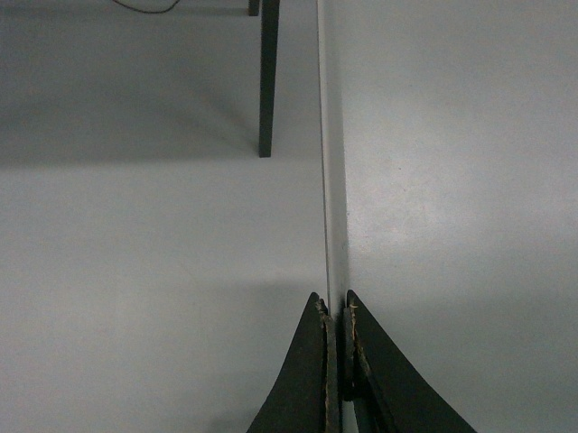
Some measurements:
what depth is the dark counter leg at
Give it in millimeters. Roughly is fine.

868 mm.

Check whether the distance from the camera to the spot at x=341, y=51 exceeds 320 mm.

No.

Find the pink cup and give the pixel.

Not found.

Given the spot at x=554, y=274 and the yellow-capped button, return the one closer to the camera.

No yellow-capped button in view.

